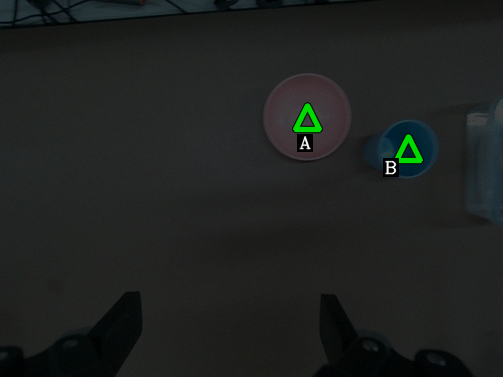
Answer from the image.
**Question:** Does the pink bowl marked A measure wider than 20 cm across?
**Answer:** No.

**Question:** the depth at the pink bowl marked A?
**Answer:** Maybe 52 cm.

